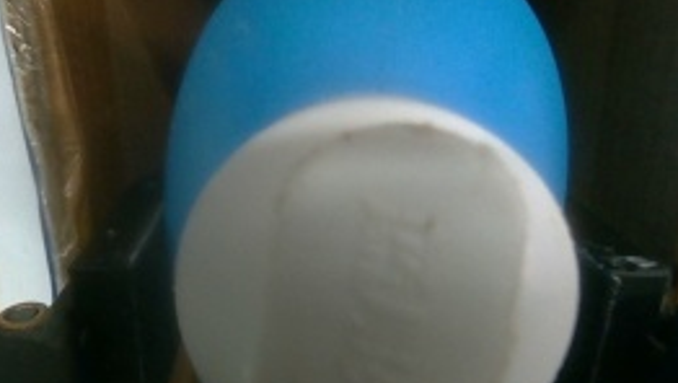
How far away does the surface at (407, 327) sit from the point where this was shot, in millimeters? 67 mm.
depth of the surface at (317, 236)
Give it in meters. Maybe 0.064 m.
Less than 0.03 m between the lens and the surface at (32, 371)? No.
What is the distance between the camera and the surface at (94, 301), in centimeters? That's 7.0 cm.
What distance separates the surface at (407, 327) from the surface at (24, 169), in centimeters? I'd say 24.3 cm.
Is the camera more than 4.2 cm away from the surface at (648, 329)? Yes.
